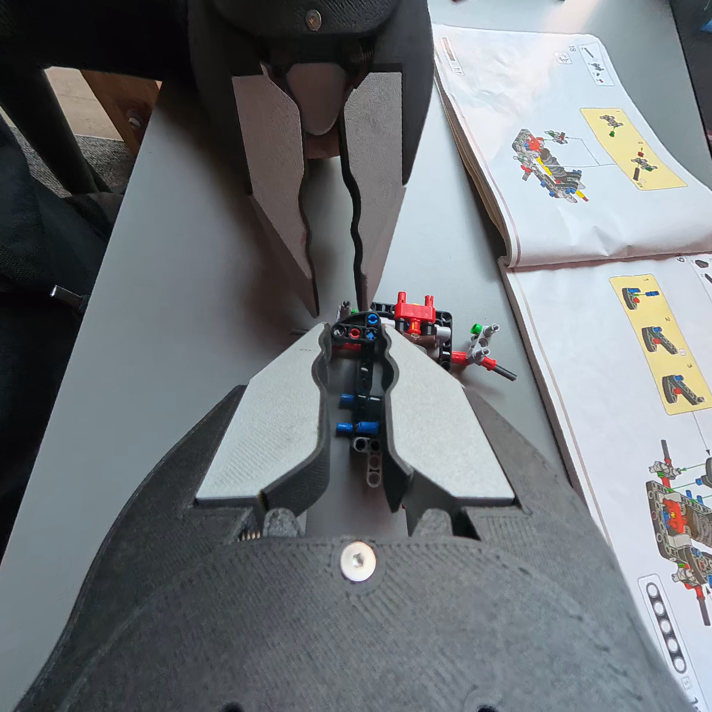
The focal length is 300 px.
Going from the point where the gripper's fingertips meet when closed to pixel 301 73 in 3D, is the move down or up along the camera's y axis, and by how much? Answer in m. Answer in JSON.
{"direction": "up", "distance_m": 0.111}

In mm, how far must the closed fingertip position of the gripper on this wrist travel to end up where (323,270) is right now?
64

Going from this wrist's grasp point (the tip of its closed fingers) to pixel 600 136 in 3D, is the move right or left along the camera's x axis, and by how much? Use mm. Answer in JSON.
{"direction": "right", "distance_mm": 216}

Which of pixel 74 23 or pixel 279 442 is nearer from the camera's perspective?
pixel 279 442

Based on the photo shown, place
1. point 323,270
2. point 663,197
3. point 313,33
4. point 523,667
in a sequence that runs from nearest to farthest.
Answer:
point 523,667 → point 313,33 → point 323,270 → point 663,197

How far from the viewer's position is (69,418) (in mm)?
154

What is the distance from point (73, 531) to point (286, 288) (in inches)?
6.36

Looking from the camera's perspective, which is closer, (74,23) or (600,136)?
(74,23)

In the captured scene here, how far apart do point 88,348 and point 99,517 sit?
0.09 metres

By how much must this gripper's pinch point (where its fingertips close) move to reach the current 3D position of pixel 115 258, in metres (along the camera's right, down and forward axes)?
(-0.146, -0.045, 0.029)

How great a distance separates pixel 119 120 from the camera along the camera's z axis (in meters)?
0.85

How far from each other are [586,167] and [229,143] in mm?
279

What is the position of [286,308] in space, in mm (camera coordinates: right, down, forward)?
(-44, -30, 186)

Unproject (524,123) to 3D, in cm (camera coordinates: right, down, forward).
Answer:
(14.3, -19.8, 25.4)

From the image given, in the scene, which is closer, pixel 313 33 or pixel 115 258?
pixel 313 33

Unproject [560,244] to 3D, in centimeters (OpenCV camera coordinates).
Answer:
(14.2, -7.8, 20.7)

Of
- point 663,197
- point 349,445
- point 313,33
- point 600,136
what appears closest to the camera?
point 313,33

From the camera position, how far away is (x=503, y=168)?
22.8 centimetres

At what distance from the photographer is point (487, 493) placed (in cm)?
6.5

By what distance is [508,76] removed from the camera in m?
0.28

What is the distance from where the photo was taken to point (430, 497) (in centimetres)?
6.6

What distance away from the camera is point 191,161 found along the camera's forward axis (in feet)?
0.68

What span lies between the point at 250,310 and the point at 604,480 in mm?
233

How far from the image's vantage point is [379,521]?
15.8 centimetres

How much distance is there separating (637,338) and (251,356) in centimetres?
25.8

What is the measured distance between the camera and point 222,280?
186 millimetres

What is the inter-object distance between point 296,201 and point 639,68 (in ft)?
1.41
